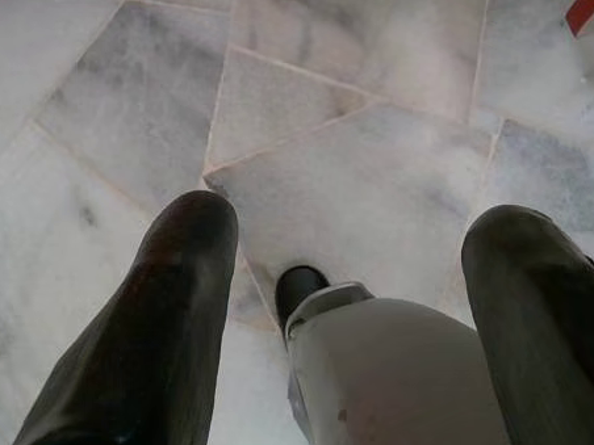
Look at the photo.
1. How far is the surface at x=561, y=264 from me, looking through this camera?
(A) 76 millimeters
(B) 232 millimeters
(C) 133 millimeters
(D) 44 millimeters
(A)
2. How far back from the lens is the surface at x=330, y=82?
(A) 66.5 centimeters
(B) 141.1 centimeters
(A)
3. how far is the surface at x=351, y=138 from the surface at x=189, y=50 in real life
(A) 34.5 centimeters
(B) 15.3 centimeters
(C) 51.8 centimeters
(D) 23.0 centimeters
(D)
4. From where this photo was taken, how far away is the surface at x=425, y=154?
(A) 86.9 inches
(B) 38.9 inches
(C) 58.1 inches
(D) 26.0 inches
(D)
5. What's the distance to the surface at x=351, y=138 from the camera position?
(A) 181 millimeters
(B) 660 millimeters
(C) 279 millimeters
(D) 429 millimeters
(B)
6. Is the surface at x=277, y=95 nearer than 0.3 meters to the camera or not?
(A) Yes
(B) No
(B)
